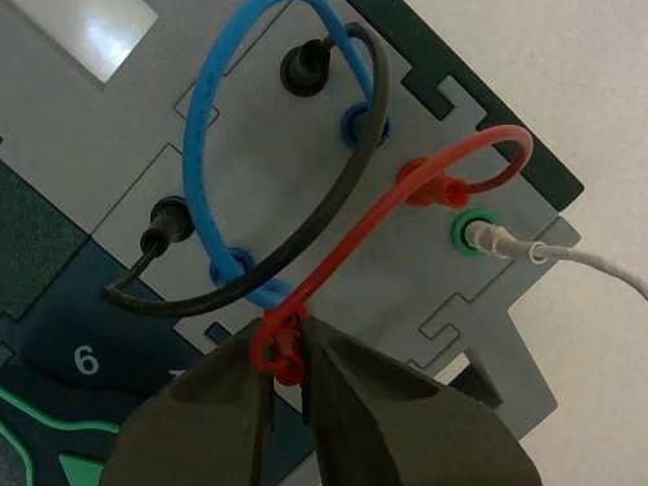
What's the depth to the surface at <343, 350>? The distance between the lens and the surface at <343, 350> is 114 mm.
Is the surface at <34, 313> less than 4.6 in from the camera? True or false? False.
